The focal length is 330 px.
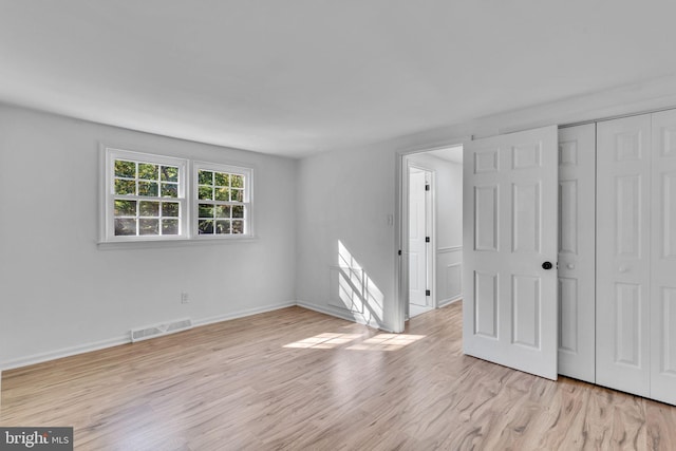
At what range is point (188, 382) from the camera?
9.14 feet

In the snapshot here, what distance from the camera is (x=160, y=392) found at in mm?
2627

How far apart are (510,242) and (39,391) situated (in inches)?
164

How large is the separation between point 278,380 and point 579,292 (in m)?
2.66

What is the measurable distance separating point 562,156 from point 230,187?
13.0 feet

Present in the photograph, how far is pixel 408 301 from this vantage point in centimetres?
471

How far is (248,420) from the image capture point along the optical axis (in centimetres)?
224

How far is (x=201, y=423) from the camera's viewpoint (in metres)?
2.22

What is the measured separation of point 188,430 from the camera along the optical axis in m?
2.14

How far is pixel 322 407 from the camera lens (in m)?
2.42

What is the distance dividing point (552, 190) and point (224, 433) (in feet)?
10.2

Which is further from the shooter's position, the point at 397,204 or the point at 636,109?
the point at 397,204

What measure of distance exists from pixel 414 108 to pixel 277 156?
2.70 metres

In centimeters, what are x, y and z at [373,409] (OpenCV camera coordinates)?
(26, 133, 238)

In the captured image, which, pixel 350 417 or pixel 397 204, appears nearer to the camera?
pixel 350 417

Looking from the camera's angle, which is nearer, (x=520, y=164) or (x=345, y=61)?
(x=345, y=61)

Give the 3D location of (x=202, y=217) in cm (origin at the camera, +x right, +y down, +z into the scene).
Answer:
(-181, -11, 441)

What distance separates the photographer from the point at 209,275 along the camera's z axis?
14.6 feet

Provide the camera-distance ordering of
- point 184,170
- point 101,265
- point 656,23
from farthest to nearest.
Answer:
1. point 184,170
2. point 101,265
3. point 656,23

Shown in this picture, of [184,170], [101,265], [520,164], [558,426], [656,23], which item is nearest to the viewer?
[656,23]

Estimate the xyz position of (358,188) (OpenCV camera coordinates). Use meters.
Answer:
(0.28, -0.51, 4.53)

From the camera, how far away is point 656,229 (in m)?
2.45

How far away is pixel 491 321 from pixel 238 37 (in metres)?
3.14
